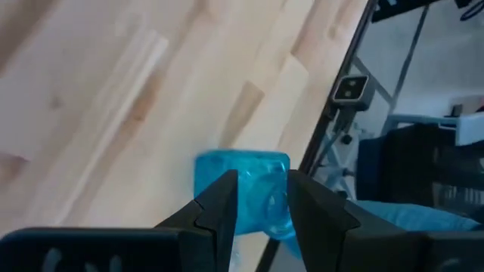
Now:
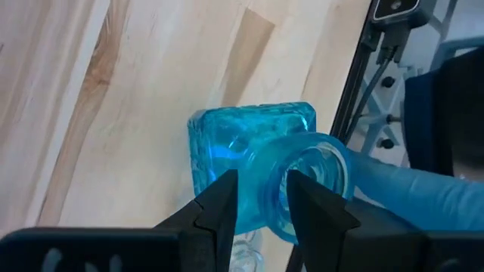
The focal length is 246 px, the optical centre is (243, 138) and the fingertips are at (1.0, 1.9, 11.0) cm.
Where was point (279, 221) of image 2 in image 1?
[271, 227]
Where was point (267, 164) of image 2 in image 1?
[260, 192]
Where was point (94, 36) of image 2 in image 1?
[140, 86]
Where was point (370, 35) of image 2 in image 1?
[330, 110]
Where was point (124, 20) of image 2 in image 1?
[162, 78]
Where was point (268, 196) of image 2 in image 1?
[260, 210]
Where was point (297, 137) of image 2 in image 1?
[278, 174]
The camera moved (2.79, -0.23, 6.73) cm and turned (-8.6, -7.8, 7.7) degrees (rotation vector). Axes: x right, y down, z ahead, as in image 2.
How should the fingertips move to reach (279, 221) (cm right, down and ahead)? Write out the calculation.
Same point in image 1: (271, 227)
Lens distortion: small
Corrected for the turn = (271, 227) rotated by (8.6, 7.8, -7.7) degrees = (313, 182)
Disparity in y = 182 - 221 = -39 px
Pixels from centre = 182 - 138 = 44 px
Depth = (focal length * move down - pixels from centre * move ahead) / disparity = (246 * (-0.23) - 44 * 6.73) / (-39) = (-56.58 - 296.12) / (-39) = -352.7 / (-39) = 9.0 cm
Right of the camera = (x - centre x) * depth / focal length = (279 - 243) * 9.0 / 246 = 1.3 cm
Down from the camera = (y - centre y) * depth / focal length = (221 - 138) * 9.0 / 246 = 3.0 cm
From the fingertips = (right, down, depth) - fingertips = (1.3, 3.0, 9.0) - (1.0, 1.9, 11.0) = (0.3, 1.1, -2.0) cm
Is that point where the fingertips would close? yes
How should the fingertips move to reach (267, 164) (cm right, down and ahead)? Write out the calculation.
Same point in image 1: (260, 192)
Lens distortion: small
Corrected for the turn = (260, 192) rotated by (8.6, 7.8, -7.7) degrees = (298, 150)
Disparity in x = 298 - 267 = 31 px
Pixels from centre = 298 - 243 = 55 px
Depth = (focal length * move right - pixels from centre * move ahead) / disparity = (246 * 2.79 - 55 * 6.73) / 31 = (686.34 - 370.15) / 31 = 316.19 / 31 = 10.2 cm
Right of the camera = (x - centre x) * depth / focal length = (267 - 243) * 10.2 / 246 = 1.0 cm
Down from the camera = (y - centre y) * depth / focal length = (164 - 138) * 10.2 / 246 = 1.1 cm
From the fingertips = (right, down, depth) - fingertips = (1.0, 1.1, 10.2) - (1.0, 1.9, 11.0) = (0.0, -0.8, -0.8) cm
Is that point where the fingertips would close? maybe
